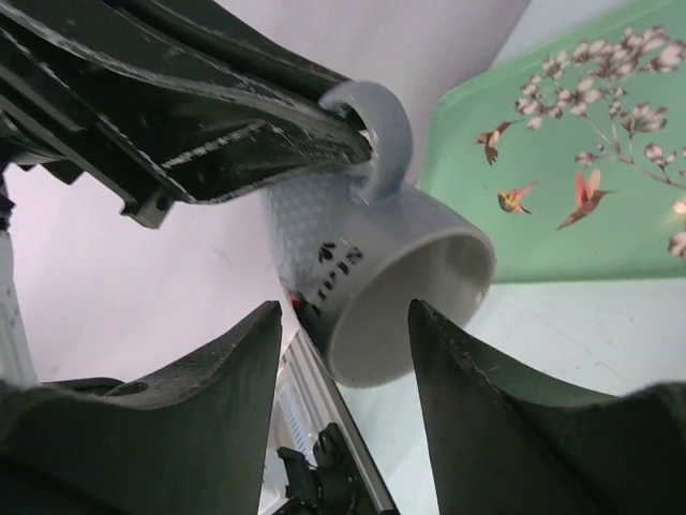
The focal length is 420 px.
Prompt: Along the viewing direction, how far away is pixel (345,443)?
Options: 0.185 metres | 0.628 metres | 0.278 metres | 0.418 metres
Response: 0.628 metres

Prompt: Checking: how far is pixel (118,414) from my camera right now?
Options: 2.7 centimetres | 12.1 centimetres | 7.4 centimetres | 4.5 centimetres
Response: 4.5 centimetres

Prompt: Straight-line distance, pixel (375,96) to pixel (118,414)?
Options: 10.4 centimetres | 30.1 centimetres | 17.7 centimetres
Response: 10.4 centimetres

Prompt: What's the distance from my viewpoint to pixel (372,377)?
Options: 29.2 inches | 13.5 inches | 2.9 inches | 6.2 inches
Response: 6.2 inches

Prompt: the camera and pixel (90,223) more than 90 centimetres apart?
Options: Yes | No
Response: No

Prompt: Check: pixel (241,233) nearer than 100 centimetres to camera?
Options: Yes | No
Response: Yes

